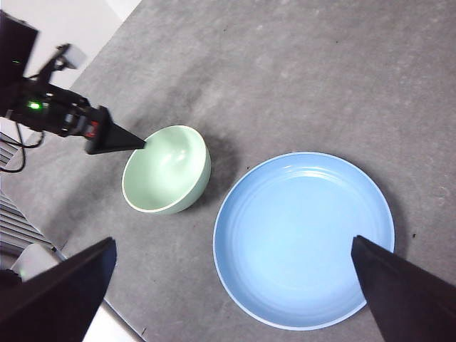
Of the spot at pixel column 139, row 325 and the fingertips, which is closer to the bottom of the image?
The spot at pixel column 139, row 325.

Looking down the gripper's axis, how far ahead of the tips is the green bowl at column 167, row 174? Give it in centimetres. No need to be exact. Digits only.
36

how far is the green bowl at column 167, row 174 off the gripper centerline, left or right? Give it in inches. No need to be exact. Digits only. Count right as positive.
-4

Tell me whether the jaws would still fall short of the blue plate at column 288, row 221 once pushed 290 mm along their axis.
No.

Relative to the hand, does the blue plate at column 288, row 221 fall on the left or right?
right

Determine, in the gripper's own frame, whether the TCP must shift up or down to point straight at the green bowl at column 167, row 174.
down

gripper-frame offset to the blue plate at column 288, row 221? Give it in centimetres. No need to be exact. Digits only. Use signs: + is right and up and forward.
[7, -12, 23]

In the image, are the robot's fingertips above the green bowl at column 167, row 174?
No.

